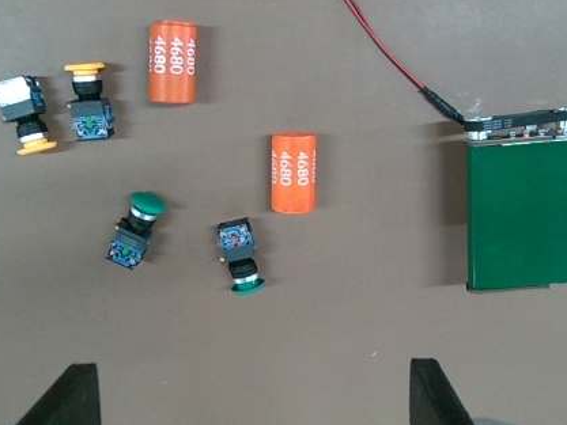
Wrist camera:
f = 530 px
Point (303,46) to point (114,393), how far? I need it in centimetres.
Best guess: 45.7cm.
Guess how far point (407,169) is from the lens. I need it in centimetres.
Depth: 57.4cm.
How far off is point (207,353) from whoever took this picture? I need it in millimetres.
Approximately 629mm.
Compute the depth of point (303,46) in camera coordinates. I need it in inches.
I'd estimate 21.2in.
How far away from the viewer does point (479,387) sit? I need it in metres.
About 0.646m.
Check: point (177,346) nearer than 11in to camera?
No.
